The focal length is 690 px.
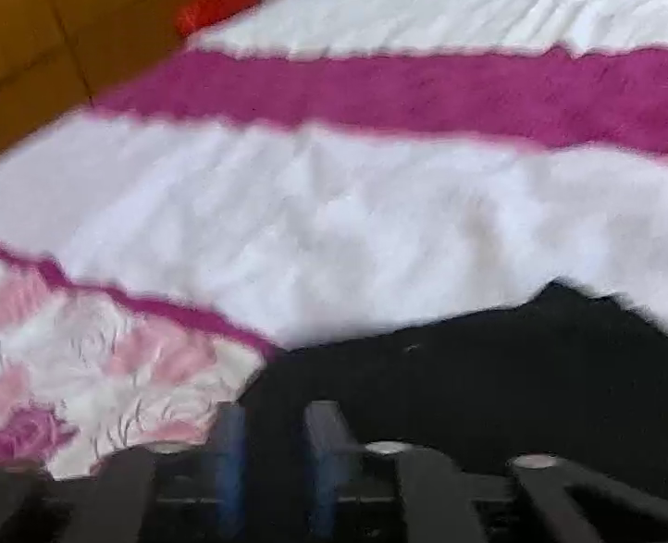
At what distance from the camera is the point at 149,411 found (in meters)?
0.293

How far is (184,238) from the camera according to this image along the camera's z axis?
41.9 cm

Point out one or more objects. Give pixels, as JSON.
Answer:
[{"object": "garment", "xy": [585, 413]}]

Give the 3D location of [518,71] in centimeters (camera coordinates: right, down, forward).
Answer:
(15.1, -15.9, 52.6)

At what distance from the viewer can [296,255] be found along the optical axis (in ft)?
1.210

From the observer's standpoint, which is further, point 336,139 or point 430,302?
point 336,139

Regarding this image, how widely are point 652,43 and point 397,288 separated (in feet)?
1.168

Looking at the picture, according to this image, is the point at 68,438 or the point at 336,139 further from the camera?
the point at 336,139

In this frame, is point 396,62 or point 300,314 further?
point 396,62

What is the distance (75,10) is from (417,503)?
7.274 ft

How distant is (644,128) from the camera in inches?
15.78

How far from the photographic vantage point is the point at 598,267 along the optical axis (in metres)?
0.302

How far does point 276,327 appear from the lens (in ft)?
1.065

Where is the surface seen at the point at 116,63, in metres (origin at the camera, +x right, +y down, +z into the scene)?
(-0.714, -0.693, 2.131)

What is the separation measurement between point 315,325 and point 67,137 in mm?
470

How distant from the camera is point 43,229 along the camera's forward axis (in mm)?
490

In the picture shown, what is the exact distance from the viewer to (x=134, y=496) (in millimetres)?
81

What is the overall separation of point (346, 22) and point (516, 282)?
56.6 cm
